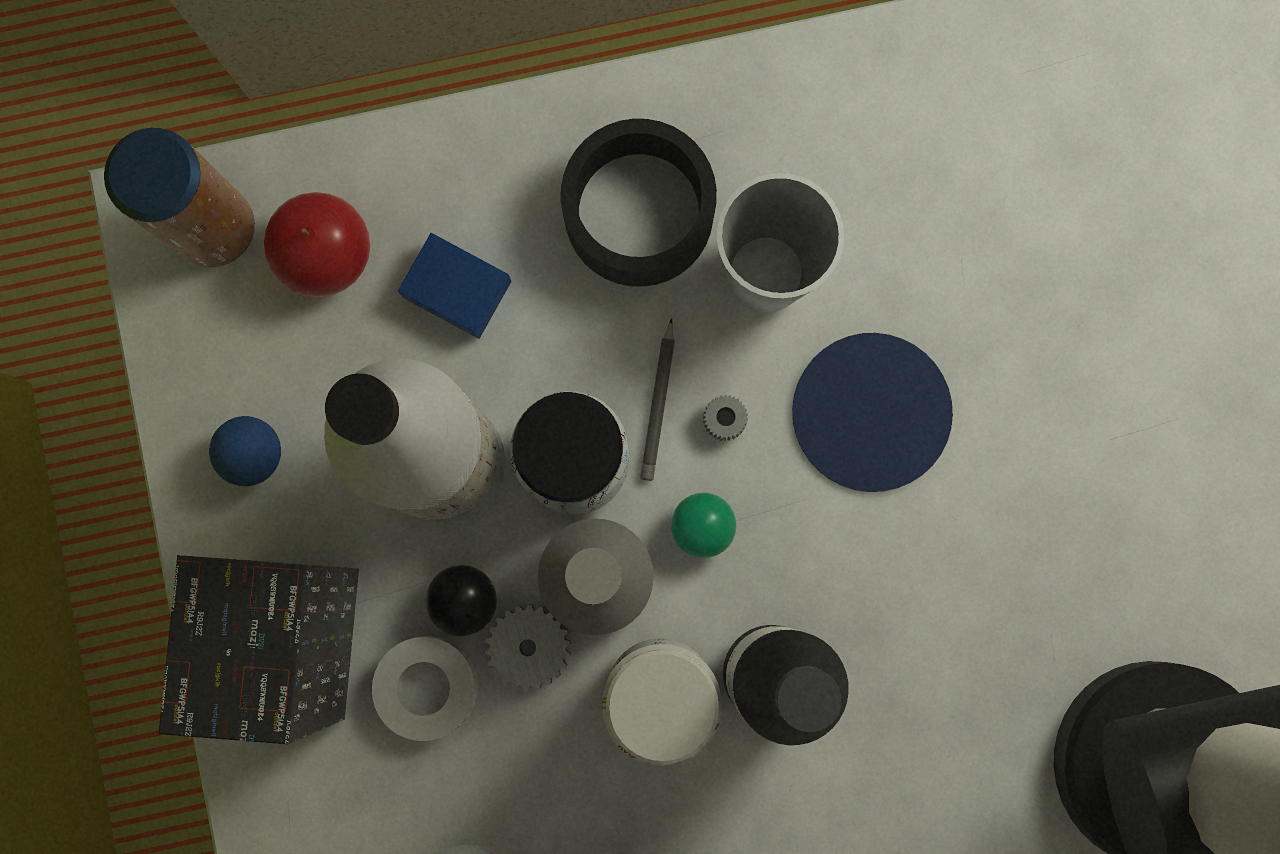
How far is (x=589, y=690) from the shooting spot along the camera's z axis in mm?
993

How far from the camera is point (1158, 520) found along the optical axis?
3.287 feet

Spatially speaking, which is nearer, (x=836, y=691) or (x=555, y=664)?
(x=836, y=691)

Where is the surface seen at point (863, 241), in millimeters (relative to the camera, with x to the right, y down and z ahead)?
(141, -117, 1020)

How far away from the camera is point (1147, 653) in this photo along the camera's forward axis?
0.994 metres

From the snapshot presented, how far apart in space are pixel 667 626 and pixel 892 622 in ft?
0.454

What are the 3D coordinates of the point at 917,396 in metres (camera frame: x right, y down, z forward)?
(0.172, -0.019, 1.006)

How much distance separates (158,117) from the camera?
1711mm

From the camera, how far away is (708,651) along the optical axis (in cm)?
99.5

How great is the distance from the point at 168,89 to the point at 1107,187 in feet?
3.520

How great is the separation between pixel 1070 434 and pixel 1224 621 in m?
0.147

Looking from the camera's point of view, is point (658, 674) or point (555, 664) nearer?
point (658, 674)

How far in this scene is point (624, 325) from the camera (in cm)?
101.5

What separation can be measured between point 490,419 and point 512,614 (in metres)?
0.123

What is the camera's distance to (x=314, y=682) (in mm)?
889

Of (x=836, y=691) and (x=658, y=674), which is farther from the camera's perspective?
(x=658, y=674)

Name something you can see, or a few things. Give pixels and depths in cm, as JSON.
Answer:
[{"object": "box", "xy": [257, 649], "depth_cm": 83.8}, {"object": "jar", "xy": [570, 452], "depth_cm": 90.7}]

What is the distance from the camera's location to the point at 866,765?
98.8 centimetres
